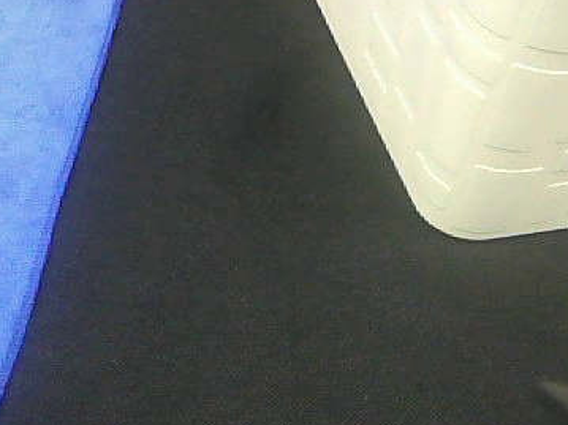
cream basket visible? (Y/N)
Y.
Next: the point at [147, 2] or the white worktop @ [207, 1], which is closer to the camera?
White worktop not found.
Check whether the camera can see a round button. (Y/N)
N.
